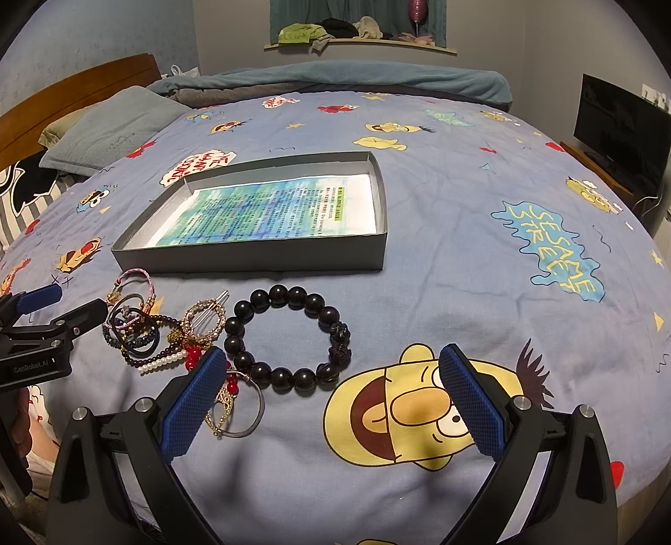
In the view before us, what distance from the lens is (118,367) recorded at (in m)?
0.168

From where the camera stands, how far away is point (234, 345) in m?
0.168

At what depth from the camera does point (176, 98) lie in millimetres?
955

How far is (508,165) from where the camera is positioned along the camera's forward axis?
382 mm

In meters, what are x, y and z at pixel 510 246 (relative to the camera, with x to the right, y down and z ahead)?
(0.181, -0.027, 0.230)

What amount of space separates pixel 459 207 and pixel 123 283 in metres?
0.397

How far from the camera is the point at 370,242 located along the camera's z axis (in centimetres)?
19.2

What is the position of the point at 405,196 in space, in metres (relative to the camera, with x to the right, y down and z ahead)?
(0.083, -0.091, 0.299)

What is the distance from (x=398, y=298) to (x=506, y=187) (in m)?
0.281

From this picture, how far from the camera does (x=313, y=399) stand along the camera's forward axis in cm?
15.2

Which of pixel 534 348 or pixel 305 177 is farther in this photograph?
pixel 305 177

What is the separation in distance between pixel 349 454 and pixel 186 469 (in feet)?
0.367

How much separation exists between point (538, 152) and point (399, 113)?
0.405 m

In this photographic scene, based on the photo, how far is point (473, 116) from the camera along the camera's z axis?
2.149 ft

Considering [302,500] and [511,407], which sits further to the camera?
[302,500]

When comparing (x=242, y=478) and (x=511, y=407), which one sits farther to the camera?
(x=242, y=478)

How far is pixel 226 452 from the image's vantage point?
13.2 cm
